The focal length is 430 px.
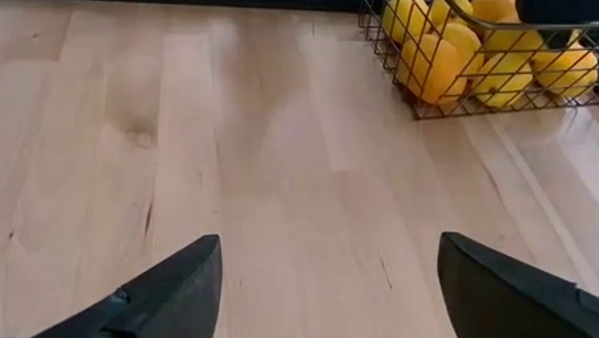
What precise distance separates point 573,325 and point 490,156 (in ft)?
1.187

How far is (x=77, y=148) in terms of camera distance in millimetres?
328

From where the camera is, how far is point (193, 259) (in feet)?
0.288

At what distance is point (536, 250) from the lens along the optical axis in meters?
0.332

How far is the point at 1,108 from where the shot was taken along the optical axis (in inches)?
13.48

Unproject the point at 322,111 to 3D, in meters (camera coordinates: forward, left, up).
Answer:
(0.401, -0.021, 0.053)

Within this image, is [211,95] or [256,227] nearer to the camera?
[256,227]

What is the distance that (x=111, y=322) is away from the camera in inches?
2.43

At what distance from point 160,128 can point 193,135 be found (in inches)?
1.12

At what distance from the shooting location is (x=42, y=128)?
336 millimetres

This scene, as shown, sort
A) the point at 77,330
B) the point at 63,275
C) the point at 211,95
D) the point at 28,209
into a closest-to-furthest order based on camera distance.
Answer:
1. the point at 77,330
2. the point at 63,275
3. the point at 28,209
4. the point at 211,95

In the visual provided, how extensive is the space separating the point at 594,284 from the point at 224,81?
348 mm

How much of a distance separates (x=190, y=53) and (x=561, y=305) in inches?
16.26

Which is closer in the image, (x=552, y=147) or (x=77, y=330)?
(x=77, y=330)

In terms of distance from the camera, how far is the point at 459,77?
0.409 m

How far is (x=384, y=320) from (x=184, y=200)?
0.536ft

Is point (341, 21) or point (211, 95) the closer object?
point (211, 95)

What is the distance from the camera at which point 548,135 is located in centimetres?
43.2

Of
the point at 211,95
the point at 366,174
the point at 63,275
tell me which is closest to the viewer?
the point at 63,275

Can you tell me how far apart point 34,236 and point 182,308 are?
0.827 feet

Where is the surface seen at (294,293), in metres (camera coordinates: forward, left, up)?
(0.275, 0.003, -0.081)

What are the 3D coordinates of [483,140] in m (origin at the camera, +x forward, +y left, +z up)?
(0.410, -0.174, 0.027)

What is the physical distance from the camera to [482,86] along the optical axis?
420 mm
